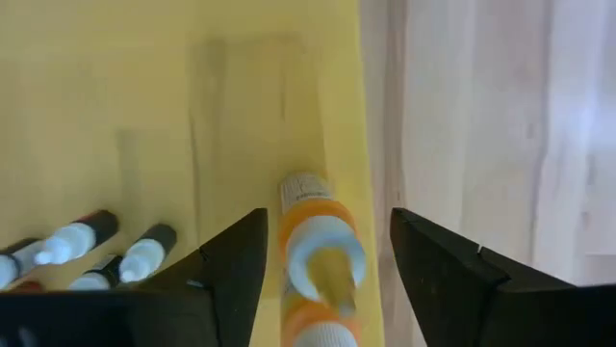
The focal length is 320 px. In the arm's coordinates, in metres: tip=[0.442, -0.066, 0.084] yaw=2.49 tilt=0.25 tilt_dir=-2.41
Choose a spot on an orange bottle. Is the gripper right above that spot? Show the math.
Orange bottle: pixel (318, 253)
Going straight down, the gripper lands at: (336, 224)
Offset right in the picture: about -0.007 m
Offset up in the picture: about -0.008 m
Picture right, in the arm's axes = (cos(yaw), sin(yaw)) = (cos(2.49), sin(2.49)) = (-0.795, 0.606)
Picture up, in the arm's axes = (-sin(yaw), cos(yaw)) = (-0.606, -0.795)
Move = offset right * picture right + offset up * picture up = -0.007 * (-0.795, 0.606) + (-0.008) * (-0.606, -0.795) = (0.010, 0.002) m
New position = tip + move = (0.442, -0.066) + (0.010, 0.002) = (0.452, -0.064) m
Length of the move = sqrt(0.010^2 + 0.002^2) = 0.010 m
Lined up (within 0.02 m)? 0.010 < 0.02, so yes
